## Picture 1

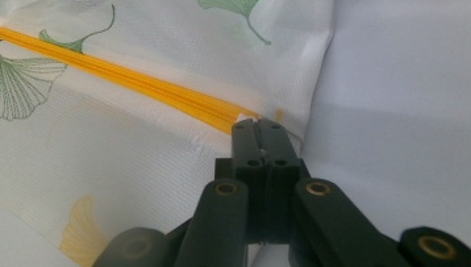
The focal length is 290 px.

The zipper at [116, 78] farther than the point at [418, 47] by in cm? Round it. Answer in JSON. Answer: {"answer_cm": 4}
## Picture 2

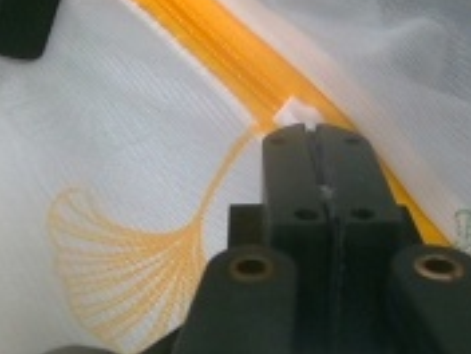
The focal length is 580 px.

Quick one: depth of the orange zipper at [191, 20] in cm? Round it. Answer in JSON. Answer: {"answer_cm": 12}
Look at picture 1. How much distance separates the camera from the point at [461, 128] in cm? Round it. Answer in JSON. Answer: {"answer_cm": 11}
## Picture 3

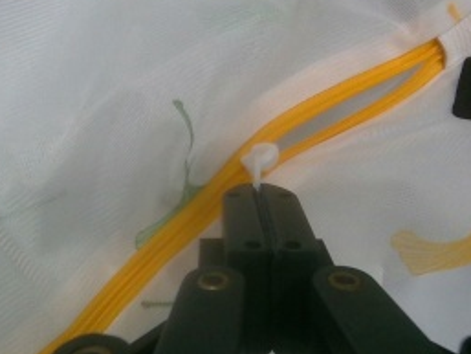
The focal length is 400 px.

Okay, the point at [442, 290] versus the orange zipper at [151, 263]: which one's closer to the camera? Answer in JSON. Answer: {"answer": "orange zipper at [151, 263]"}
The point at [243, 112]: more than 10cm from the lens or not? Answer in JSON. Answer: {"answer": true}
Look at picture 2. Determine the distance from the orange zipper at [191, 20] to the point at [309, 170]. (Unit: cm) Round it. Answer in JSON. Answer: {"answer_cm": 5}
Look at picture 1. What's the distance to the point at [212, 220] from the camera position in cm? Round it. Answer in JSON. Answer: {"answer_cm": 6}
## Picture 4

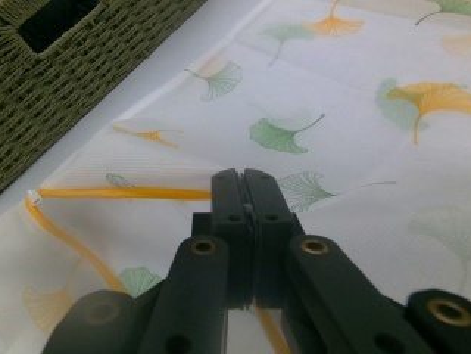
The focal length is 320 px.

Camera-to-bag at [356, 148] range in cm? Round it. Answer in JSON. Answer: {"answer_cm": 24}
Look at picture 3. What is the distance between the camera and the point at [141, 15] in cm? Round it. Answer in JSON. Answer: {"answer_cm": 15}
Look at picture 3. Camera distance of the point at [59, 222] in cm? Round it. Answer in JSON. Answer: {"answer_cm": 10}
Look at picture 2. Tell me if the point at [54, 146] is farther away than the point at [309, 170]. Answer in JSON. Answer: {"answer": true}
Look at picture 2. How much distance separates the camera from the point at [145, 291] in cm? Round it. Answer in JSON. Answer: {"answer_cm": 13}
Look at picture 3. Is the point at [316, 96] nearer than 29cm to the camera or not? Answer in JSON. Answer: {"answer": true}
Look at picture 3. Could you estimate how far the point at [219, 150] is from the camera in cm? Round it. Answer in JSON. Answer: {"answer_cm": 14}
